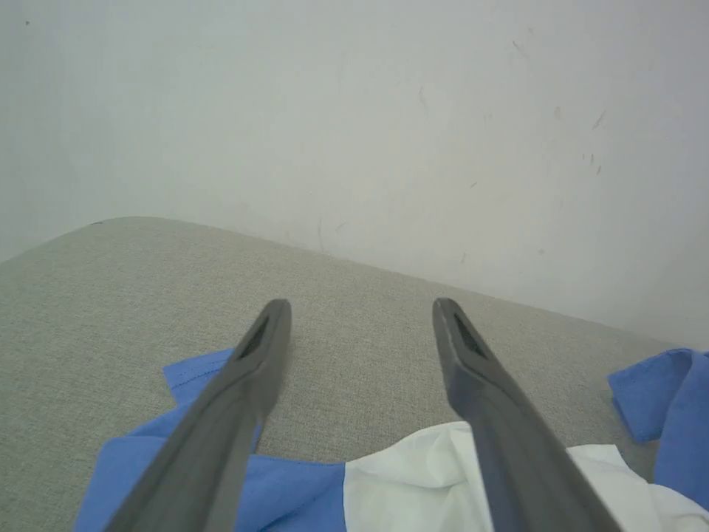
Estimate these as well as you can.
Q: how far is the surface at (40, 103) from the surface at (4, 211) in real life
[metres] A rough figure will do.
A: 0.27 metres
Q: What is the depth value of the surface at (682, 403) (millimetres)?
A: 246 millimetres
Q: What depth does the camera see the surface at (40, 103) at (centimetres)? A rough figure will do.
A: 63 centimetres
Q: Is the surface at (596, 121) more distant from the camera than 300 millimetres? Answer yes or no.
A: yes
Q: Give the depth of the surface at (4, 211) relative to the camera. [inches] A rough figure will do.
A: 29 inches
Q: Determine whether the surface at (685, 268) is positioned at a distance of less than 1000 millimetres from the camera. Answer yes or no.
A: yes
